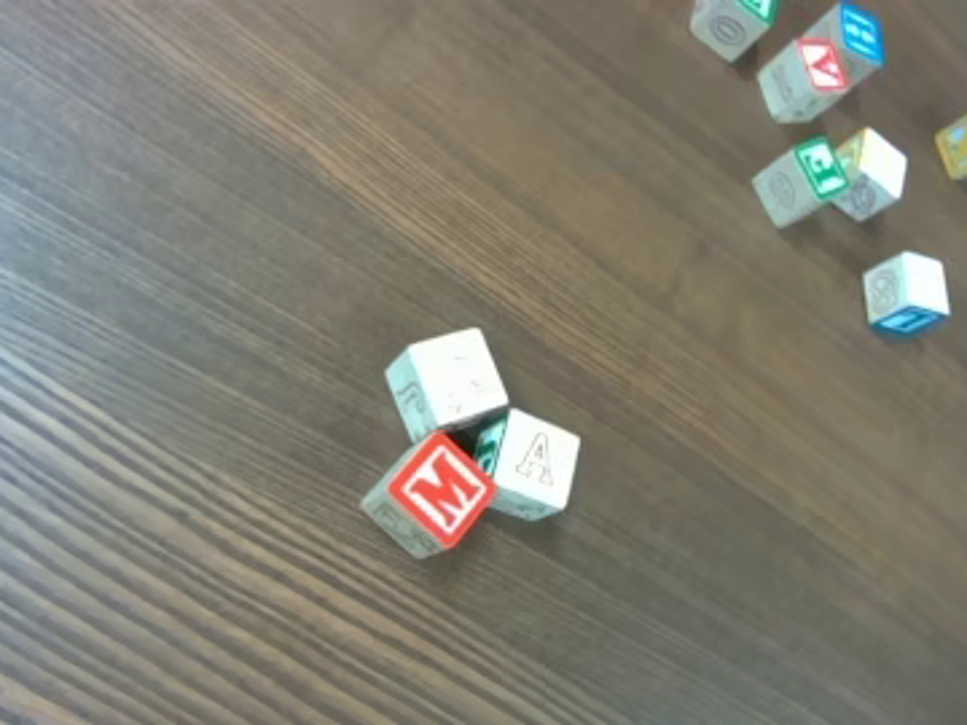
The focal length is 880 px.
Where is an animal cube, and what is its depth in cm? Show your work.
Position in the image: (447, 388)
Edges: (395, 402), (493, 364)
Size in pixels = sqrt((493 - 395)^2 + (402 - 364)^2) = 105 px
True size ≈ 3.8 cm
Distance = focal length * true size / size in pixels = 880 * 3.8 / 105 = 31.8 cm
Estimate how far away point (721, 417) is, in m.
0.40
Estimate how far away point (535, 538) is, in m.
0.34
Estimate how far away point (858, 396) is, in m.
0.44
